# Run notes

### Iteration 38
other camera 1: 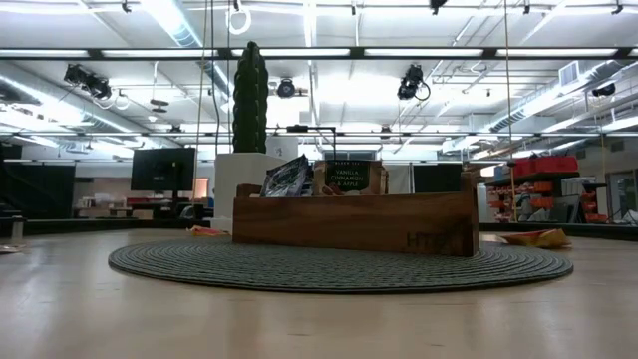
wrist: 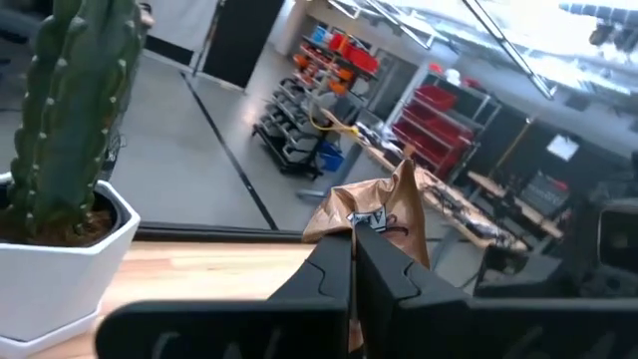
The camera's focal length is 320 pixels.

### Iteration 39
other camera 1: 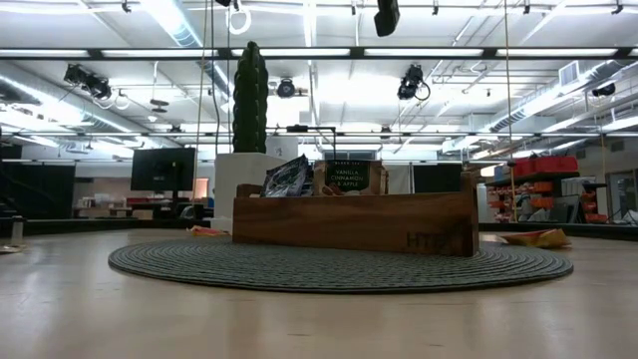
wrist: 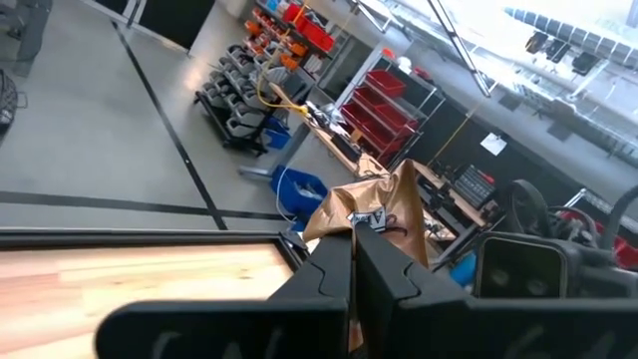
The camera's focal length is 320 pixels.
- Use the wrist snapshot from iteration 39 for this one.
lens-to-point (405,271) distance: 7 cm
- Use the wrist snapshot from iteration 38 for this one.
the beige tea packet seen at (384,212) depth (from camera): 11 cm
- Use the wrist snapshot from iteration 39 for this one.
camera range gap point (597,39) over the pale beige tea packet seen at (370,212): 323 cm
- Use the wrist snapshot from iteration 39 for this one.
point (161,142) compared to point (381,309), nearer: Point (381,309)
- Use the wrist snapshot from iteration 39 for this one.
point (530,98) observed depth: 442 cm
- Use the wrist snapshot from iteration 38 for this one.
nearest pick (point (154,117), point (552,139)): Point (154,117)
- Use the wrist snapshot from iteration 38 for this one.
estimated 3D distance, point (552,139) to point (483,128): 89 cm
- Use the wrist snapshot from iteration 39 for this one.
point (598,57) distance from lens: 350 cm
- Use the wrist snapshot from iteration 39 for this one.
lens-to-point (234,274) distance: 60 cm
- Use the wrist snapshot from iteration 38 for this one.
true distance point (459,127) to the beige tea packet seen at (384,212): 538 cm
